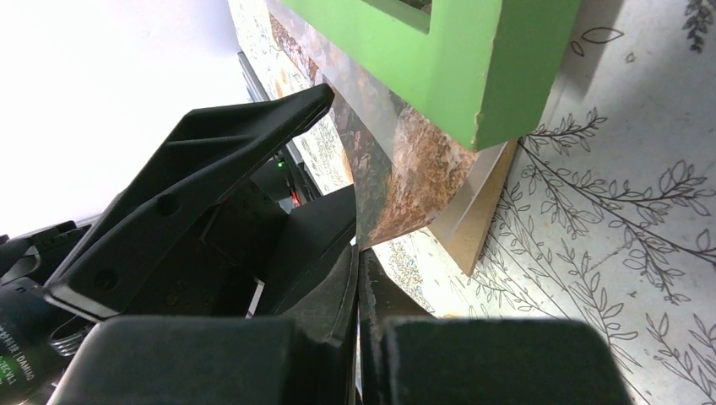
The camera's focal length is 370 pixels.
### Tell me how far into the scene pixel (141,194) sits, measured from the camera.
6.0 inches.

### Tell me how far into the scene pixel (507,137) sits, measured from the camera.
3.3 inches.

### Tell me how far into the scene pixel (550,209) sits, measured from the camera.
4.4 inches.

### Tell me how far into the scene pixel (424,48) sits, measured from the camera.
3.5 inches.

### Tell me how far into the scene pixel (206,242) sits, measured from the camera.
7.0 inches.

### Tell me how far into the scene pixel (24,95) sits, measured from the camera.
22.9 inches.

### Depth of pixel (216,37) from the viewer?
26.0 inches.

